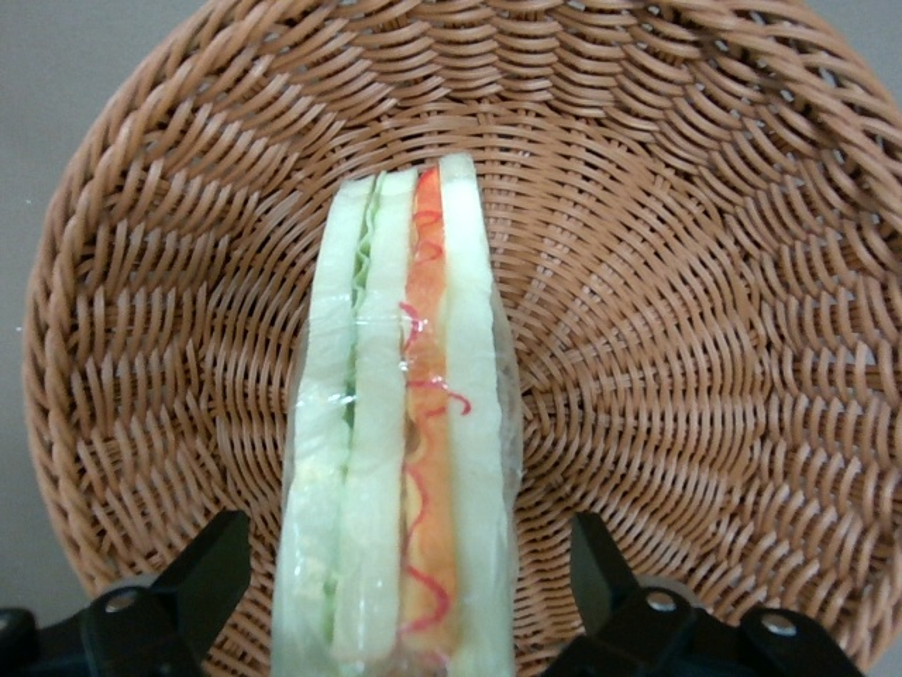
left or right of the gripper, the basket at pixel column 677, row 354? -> right
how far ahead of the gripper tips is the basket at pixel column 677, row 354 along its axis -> 4.5 cm
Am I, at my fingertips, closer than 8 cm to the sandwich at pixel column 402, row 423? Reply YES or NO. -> YES
